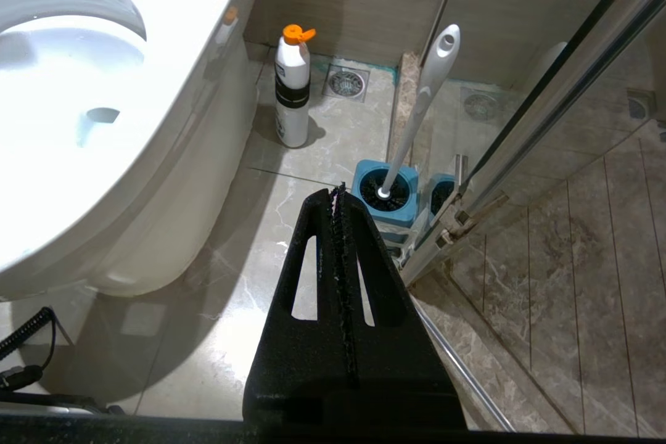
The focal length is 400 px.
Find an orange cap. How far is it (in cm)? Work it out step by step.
Position in the image: (295, 37)
Opposite edges: (283, 34), (315, 34)
Span in the image = 315 - 283 = 32 px
Actual span ≈ 5.0 cm
Distance from the camera = focal length · actual span / span in the image = 400 · 5.0 / 32 = 62.5 cm
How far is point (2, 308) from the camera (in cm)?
70.1
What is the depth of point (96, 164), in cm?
33.6
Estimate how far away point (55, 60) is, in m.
0.544
